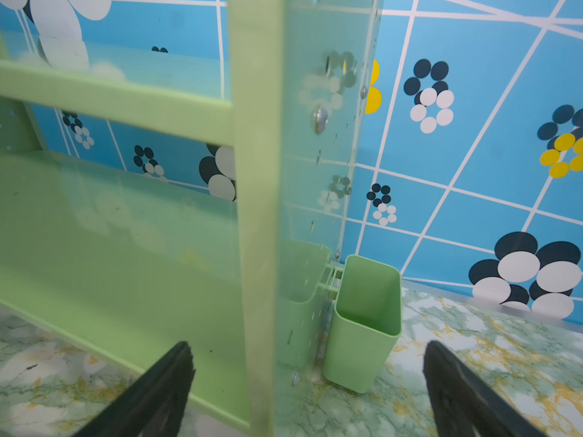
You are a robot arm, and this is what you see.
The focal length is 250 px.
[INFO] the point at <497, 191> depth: 34.1 centimeters
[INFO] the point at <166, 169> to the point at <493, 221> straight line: 57.3 centimeters
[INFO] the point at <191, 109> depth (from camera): 6.4 centimeters
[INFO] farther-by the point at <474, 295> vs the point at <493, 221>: 5.9 centimeters
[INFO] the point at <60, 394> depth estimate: 26.4 centimeters
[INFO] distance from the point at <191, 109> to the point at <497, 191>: 42.4 centimeters
